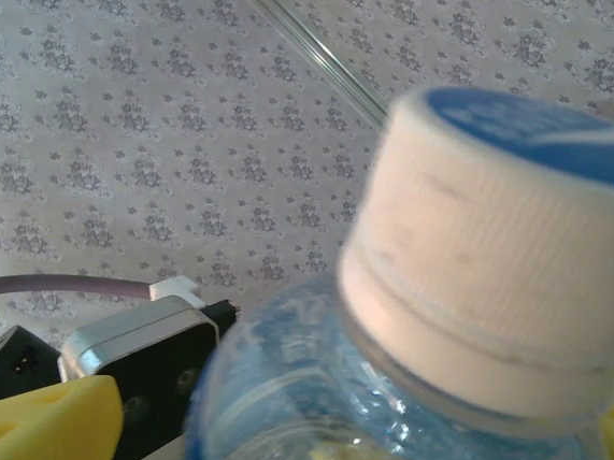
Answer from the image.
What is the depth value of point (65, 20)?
About 570 millimeters
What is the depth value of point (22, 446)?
About 63 millimeters
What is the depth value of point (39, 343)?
About 191 millimeters
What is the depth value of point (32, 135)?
About 541 millimeters
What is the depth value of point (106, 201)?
About 622 millimeters
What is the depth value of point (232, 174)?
About 700 millimeters
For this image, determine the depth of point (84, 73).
About 585 millimeters
